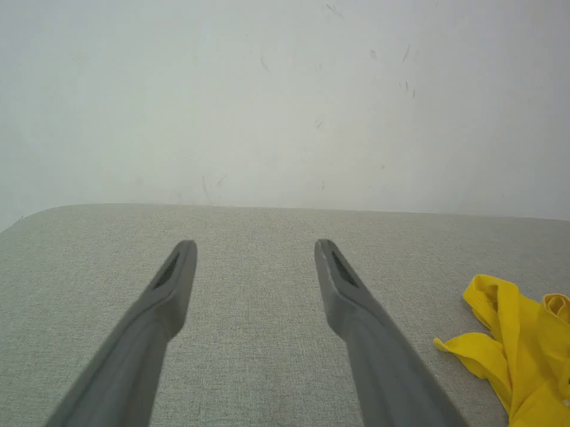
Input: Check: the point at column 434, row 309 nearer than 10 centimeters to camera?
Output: no
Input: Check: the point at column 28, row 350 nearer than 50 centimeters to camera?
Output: yes
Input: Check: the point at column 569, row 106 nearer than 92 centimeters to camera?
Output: yes
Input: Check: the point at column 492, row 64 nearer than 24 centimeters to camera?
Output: no
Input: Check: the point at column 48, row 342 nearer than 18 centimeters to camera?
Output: no
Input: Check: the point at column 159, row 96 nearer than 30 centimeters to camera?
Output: no
